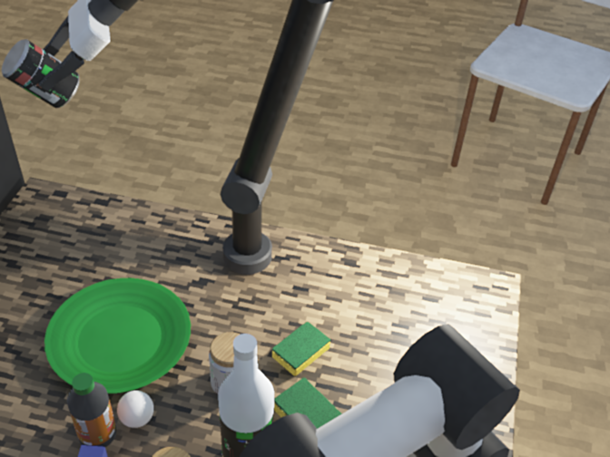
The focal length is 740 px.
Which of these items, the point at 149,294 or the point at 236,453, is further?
the point at 149,294

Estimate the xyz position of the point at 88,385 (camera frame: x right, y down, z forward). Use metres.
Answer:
(-0.312, 0.227, 1.059)

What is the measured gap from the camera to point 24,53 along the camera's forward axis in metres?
1.200

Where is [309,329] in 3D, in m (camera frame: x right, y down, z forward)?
(0.007, 0.177, 1.300)

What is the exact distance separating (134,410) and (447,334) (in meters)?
0.531

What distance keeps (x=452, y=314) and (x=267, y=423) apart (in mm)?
489

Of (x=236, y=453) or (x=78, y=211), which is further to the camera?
(x=78, y=211)

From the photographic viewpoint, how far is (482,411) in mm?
812

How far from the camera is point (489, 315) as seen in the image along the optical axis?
54.20 inches

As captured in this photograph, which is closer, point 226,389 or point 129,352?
point 226,389

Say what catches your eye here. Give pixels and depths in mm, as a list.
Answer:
- can (34, 69): 1212 mm
- ball (135, 409): 1140 mm
- sponge (300, 348): 1270 mm
- plate (118, 334): 1300 mm

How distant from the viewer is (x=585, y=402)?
7.412 ft

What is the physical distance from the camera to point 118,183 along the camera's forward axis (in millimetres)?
2871

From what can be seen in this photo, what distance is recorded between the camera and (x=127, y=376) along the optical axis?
1231mm

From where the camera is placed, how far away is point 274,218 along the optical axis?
9.091ft

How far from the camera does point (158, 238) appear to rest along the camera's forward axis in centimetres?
147.7

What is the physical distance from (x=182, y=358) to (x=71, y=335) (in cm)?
20.1

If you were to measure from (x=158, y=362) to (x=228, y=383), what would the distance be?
306 millimetres
